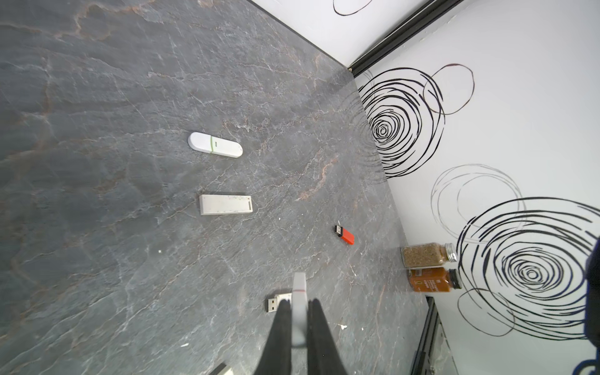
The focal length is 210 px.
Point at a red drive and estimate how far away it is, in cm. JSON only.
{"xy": [342, 233], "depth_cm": 36.2}
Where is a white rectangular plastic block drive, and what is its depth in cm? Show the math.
Position in the image: (215, 205)
Opposite edges: (200, 205), (252, 205)
Apparent span = 252 - 200 = 52 px
Actual span ≈ 5.5 cm
Depth = focal length * actual span / apparent span = 210 * 5.5 / 52 = 22.2 cm
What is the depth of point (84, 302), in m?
0.133
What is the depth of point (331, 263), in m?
0.330
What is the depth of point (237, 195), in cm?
22.8
